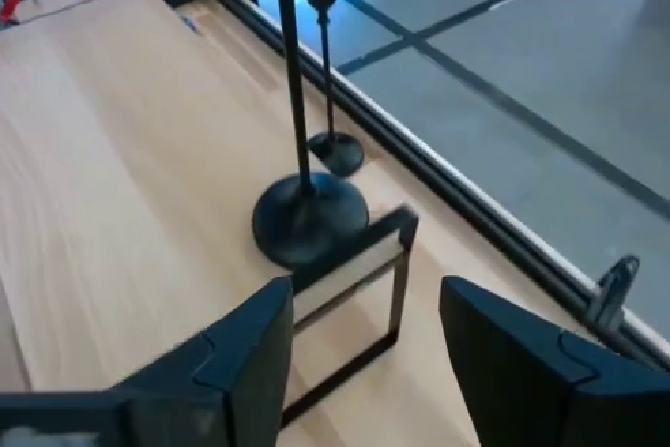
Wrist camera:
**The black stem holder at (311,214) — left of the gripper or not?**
Yes

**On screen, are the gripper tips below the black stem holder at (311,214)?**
Yes

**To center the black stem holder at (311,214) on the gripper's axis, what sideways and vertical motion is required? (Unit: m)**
Left: 0.024m, down: 0.025m

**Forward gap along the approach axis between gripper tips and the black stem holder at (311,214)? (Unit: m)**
0.138m

